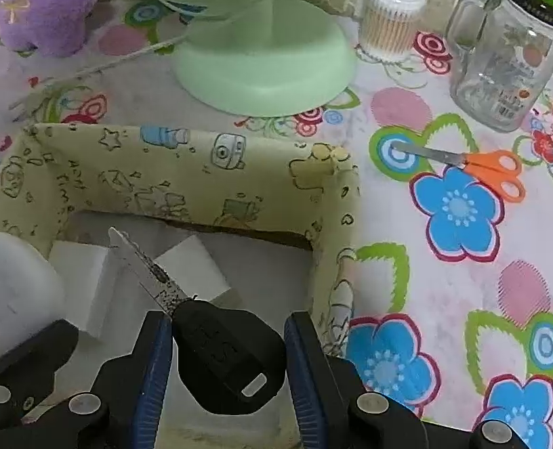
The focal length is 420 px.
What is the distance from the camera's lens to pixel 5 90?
0.358 m

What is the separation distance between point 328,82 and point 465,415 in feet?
0.936

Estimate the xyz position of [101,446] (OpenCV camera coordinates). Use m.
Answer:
(-0.033, 0.044, 0.067)

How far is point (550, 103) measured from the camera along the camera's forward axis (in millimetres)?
378

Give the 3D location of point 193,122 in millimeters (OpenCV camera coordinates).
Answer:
(-69, -86, 338)

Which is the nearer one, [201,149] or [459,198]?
[201,149]

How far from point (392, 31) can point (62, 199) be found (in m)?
0.320

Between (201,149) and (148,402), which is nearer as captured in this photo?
(148,402)

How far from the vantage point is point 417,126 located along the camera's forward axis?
345 millimetres

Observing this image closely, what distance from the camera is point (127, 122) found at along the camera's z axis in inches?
13.28

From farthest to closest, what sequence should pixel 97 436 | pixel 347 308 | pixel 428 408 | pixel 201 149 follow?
pixel 428 408
pixel 201 149
pixel 347 308
pixel 97 436

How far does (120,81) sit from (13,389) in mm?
331

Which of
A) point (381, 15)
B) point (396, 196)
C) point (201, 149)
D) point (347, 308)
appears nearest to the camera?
point (347, 308)

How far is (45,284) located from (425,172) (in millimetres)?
287

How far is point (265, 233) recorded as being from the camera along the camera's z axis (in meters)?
0.284

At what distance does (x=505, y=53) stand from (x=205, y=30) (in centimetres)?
27.0

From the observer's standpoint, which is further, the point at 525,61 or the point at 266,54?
the point at 266,54

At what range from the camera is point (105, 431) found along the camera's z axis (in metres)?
0.071

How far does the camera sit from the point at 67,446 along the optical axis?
6.1 cm

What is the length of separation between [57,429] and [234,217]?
19.5 centimetres

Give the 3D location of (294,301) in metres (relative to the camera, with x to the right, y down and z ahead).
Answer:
(0.012, 0.048, 0.262)

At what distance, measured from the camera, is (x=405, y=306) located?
27.1cm

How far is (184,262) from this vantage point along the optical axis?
243 millimetres
